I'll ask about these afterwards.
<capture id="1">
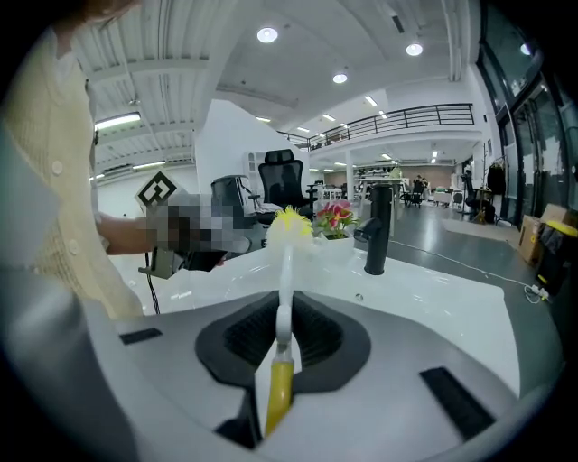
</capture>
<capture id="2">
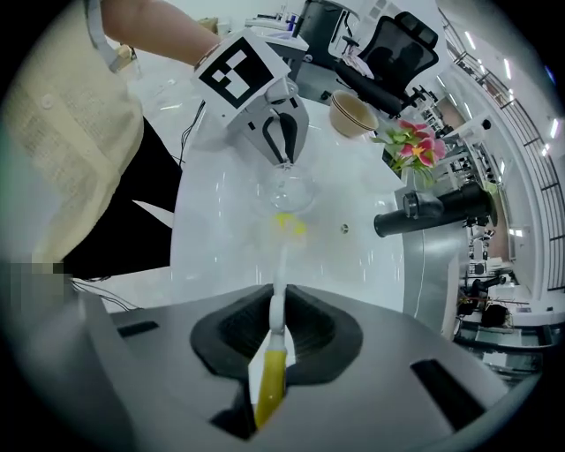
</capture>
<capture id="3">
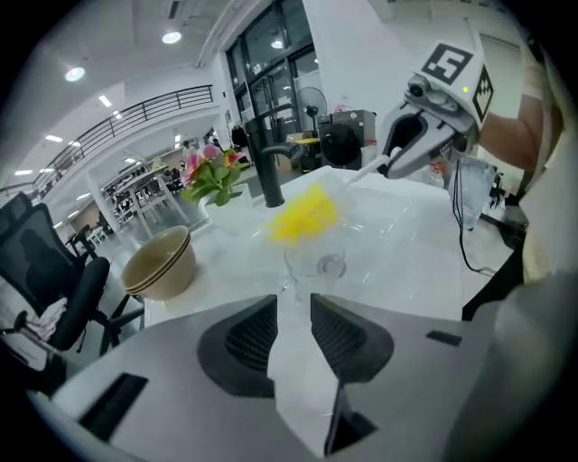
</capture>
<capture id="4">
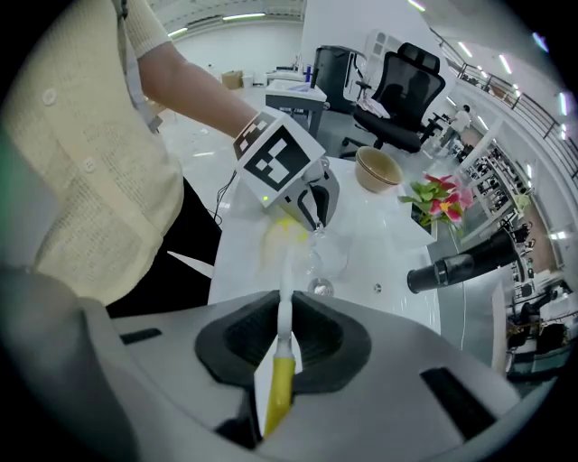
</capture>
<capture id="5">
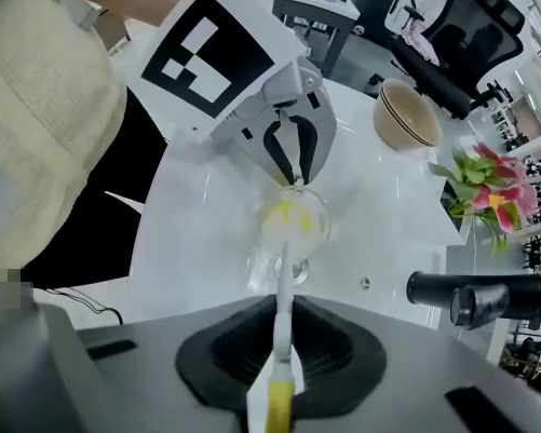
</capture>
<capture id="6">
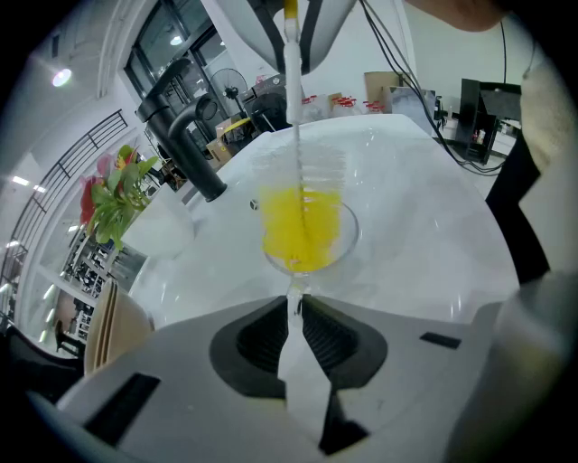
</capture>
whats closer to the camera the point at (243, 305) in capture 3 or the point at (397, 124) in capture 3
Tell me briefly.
Should be the point at (243, 305) in capture 3.
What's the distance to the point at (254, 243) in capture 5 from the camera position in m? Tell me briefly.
Looks like 0.17 m.
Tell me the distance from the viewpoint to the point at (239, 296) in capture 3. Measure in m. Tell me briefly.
0.14 m.
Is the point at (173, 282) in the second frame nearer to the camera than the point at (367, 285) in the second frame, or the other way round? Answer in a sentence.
It looks like the point at (173, 282) in the second frame is nearer.
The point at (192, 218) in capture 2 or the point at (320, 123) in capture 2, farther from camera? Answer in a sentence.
It would be the point at (320, 123) in capture 2.
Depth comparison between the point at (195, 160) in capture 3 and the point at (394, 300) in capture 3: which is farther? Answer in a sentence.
The point at (195, 160) in capture 3 is further away.
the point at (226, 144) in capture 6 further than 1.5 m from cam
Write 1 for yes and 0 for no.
1
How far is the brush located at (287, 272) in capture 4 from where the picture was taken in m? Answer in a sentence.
That's 0.12 m.
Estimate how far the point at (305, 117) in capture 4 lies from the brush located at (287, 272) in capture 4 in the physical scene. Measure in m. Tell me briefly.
approx 1.56 m
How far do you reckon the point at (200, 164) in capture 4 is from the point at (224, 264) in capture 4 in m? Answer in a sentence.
I'd say 1.47 m.
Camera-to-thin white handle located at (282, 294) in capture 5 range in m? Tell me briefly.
Roughly 0.10 m.
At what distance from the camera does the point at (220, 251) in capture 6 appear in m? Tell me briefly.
Somewhere near 0.13 m.
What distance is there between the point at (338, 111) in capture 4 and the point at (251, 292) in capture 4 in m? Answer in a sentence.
It's about 2.67 m.
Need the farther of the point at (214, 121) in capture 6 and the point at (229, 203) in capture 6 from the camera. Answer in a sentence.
The more distant is the point at (214, 121) in capture 6.
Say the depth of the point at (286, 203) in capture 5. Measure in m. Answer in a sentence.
I'd estimate 0.16 m.
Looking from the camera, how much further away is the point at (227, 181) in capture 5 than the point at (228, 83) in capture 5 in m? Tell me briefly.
Looks like 0.10 m.
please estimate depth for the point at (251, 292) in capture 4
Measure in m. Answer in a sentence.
It's 0.17 m away.
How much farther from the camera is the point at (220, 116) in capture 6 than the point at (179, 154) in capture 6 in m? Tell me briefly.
Just about 1.91 m.
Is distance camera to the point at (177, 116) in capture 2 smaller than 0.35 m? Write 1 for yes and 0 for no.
0
